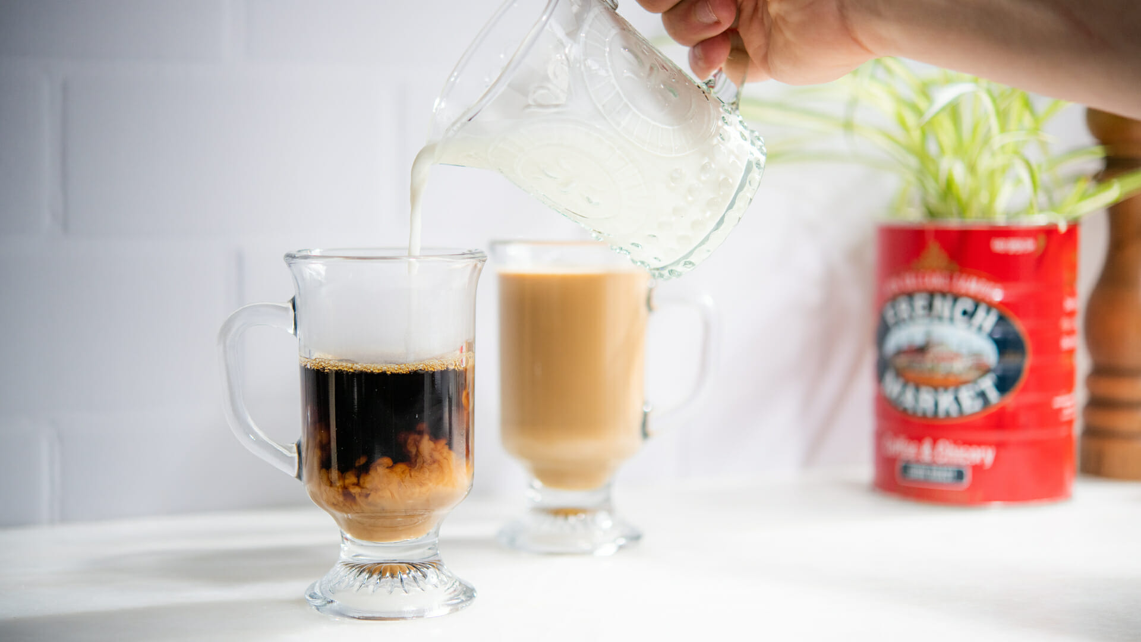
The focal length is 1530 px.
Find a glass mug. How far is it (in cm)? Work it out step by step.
Location: (375, 416)
Endpoints: (365, 251), (393, 618)
Apparent span = √((393 − 365)² + (618 − 251)²) = 368 px
Actual span ≈ 14.0 cm
Depth = focal length × actual span ÷ apparent span = 1530 × 14.0 ÷ 368 = 58.2 cm
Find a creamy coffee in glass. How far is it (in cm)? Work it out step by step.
Location: (574, 385)
Endpoints: (571, 552), (574, 244)
Apparent span = √((574 − 571)² + (552 − 244)²) = 308 px
Actual span ≈ 13.6 cm
Depth = focal length × actual span ÷ apparent span = 1530 × 13.6 ÷ 308 = 67.6 cm
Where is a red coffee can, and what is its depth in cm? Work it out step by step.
Location: (976, 362)
Endpoints: (973, 504), (978, 225)
Apparent span = √((978 − 973)² + (504 − 225)²) = 279 px
Actual span ≈ 13.4 cm
Depth = focal length × actual span ÷ apparent span = 1530 × 13.4 ÷ 279 = 73.5 cm
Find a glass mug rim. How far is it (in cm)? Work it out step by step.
Location: (385, 255)
Endpoints: (284, 257), (485, 255)
Apparent span = √((485 − 284)² + (257 − 255)²) = 201 px
Actual span ≈ 8.0 cm
Depth = focal length × actual span ÷ apparent span = 1530 × 8.0 ÷ 201 = 60.9 cm
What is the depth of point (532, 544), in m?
0.668
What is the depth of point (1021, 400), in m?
0.735
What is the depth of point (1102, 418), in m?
0.820
